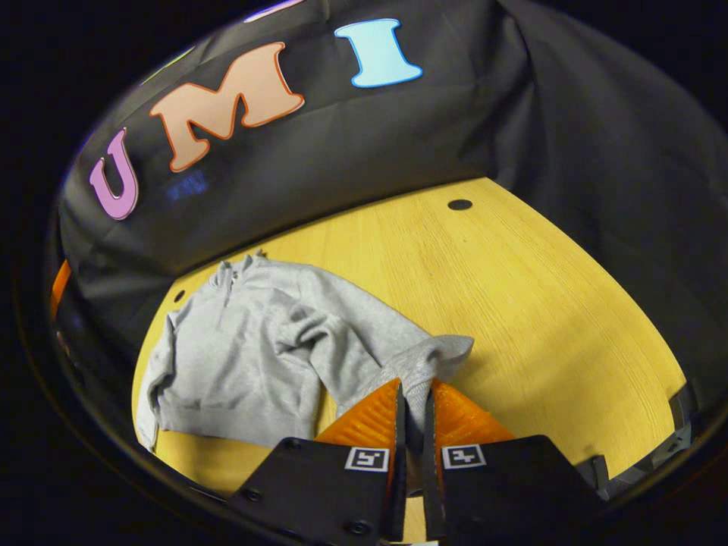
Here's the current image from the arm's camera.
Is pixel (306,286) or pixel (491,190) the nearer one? Pixel (306,286).
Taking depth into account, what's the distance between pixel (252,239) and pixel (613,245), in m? About 1.091 m.
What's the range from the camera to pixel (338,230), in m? About 0.579 m.
